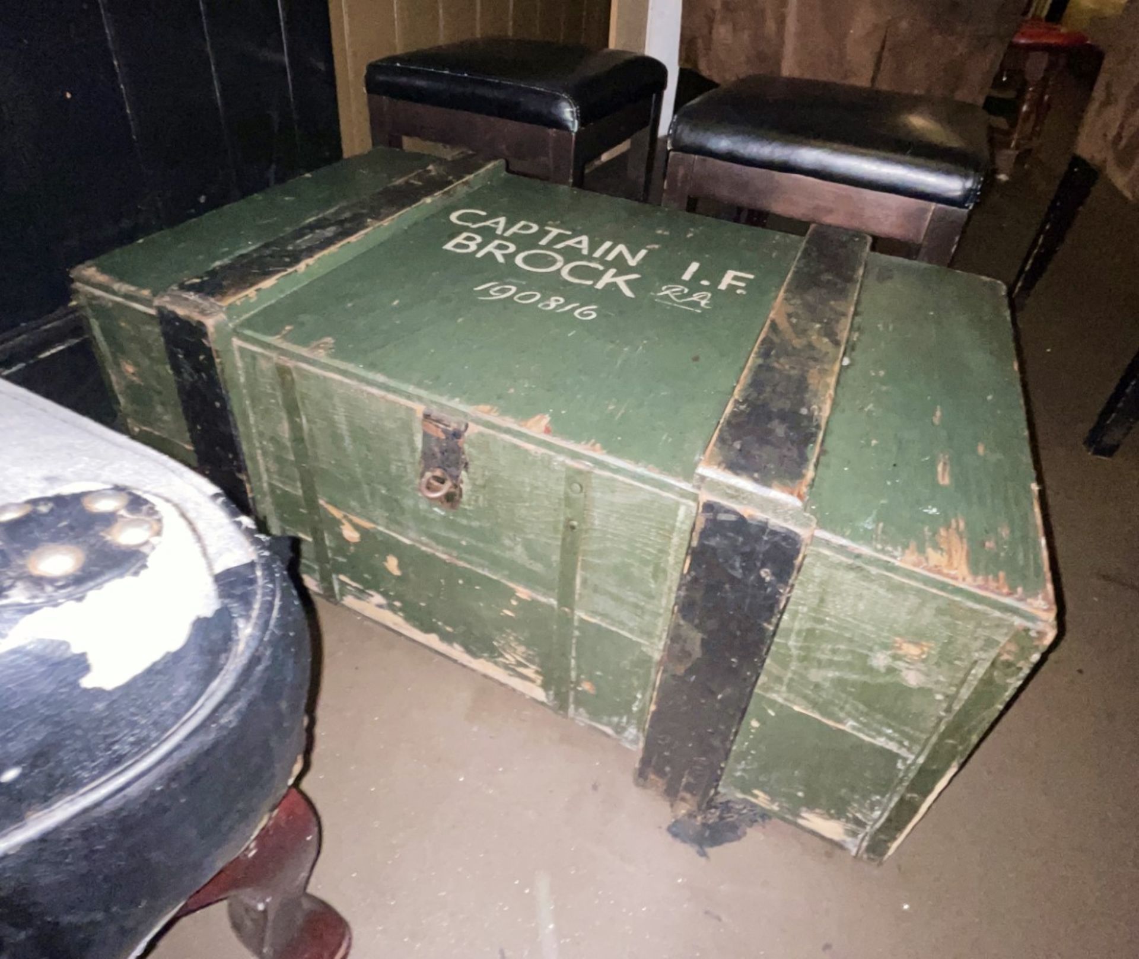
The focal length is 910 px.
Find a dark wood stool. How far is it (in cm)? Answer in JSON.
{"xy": [835, 158], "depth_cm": 111.9}
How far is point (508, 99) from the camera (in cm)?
118.8
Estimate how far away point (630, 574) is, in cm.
79.1
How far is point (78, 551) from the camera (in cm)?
47.1
